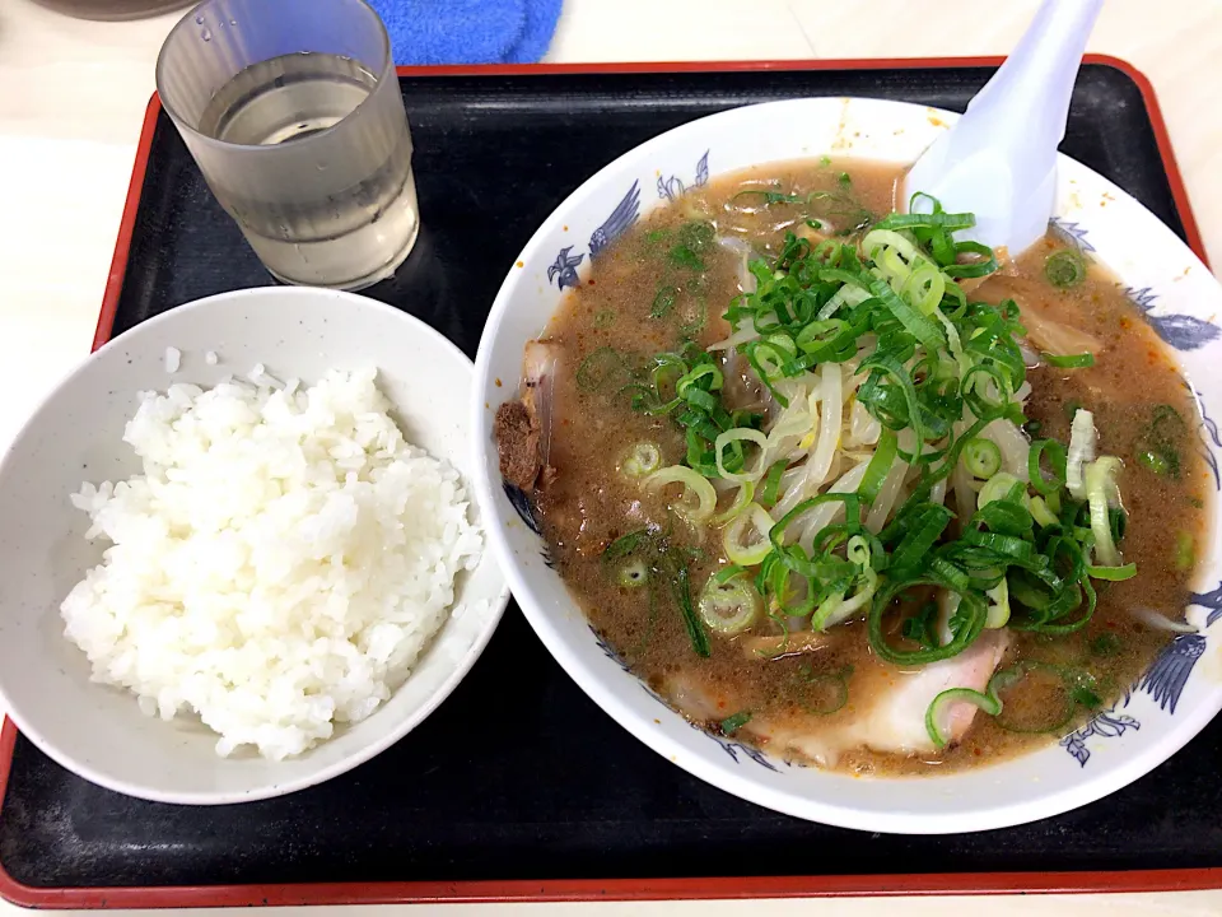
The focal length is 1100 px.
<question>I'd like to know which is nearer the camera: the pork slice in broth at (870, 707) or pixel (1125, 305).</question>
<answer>pork slice in broth at (870, 707)</answer>
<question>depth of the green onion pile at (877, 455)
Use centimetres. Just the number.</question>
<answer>29.5</answer>
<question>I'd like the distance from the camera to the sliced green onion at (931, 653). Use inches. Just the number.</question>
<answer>11.5</answer>
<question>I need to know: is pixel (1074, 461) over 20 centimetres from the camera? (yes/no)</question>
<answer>Yes.</answer>
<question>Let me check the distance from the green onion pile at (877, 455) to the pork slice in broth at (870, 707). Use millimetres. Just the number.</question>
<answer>70</answer>
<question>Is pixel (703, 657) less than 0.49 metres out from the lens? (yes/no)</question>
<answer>Yes.</answer>
